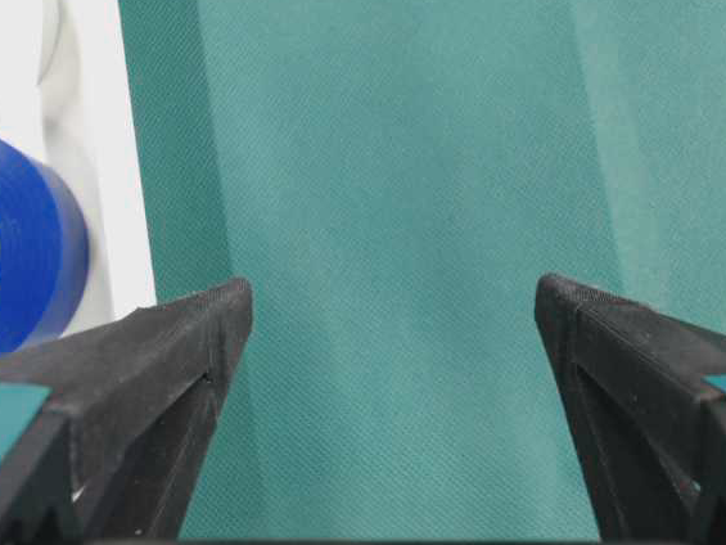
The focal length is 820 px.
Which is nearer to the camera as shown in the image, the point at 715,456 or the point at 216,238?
the point at 715,456

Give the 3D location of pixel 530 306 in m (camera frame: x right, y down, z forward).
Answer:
(0.048, 0.010, 0.235)

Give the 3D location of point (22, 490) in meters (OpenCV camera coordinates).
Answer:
(-0.036, 0.023, 0.085)

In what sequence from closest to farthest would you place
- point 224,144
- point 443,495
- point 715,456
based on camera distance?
point 715,456
point 443,495
point 224,144

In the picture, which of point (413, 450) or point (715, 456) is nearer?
point (715, 456)

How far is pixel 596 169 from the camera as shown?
0.24m

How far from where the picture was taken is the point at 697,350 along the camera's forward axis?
11.3 centimetres

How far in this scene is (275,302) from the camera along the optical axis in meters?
0.24

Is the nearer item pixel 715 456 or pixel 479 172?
pixel 715 456

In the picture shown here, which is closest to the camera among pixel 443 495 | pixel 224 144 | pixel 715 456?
pixel 715 456

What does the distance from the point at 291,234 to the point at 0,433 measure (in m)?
0.16

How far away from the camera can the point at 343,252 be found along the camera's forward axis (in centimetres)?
24.2

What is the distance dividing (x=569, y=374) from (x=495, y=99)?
0.406 ft

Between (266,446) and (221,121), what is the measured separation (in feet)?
0.33

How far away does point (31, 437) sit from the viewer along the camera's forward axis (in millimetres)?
91

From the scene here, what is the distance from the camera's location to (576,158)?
0.791 ft

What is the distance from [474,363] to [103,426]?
0.481 feet

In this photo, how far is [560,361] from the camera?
147 mm

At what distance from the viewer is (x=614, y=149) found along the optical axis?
241mm

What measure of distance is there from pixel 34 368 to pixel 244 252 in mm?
137

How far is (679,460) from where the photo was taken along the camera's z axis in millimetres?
100

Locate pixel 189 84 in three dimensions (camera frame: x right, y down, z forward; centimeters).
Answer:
(-5.4, -5.9, 25.3)

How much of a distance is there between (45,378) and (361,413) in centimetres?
13.9
